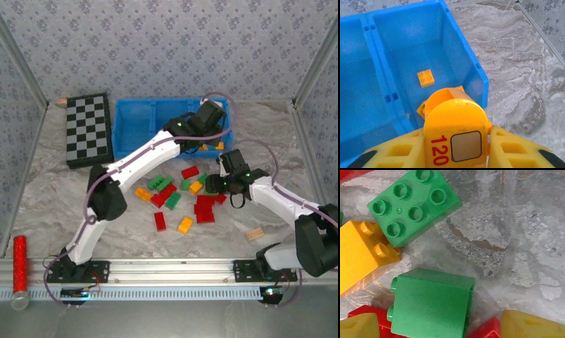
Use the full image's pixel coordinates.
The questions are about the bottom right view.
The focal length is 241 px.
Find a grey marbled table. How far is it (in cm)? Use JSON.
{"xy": [559, 208], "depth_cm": 13.7}
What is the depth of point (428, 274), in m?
0.140
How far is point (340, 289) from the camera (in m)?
0.136
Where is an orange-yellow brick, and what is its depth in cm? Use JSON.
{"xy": [349, 258], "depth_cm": 13.4}
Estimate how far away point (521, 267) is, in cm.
14.1
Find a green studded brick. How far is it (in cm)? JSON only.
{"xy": [414, 202], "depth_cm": 13.7}
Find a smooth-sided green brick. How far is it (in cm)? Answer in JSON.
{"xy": [432, 306], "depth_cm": 12.2}
